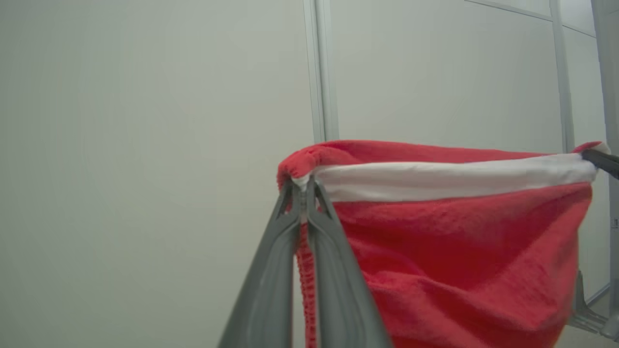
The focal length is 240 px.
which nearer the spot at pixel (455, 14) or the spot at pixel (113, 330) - The spot at pixel (113, 330).
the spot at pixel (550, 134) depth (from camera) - 85.4cm.
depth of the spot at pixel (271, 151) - 55.3cm.
